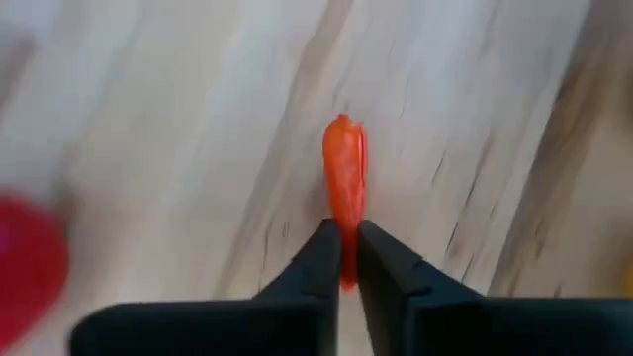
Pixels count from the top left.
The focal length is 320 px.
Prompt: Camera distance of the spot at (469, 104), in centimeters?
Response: 12.3 cm

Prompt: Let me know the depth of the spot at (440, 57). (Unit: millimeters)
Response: 127 mm

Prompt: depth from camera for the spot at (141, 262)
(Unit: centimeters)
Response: 12.8 cm

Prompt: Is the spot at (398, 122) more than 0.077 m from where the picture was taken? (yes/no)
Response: yes

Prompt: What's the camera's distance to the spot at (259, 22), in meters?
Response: 0.137 m

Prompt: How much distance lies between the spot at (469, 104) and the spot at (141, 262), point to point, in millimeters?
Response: 143 mm

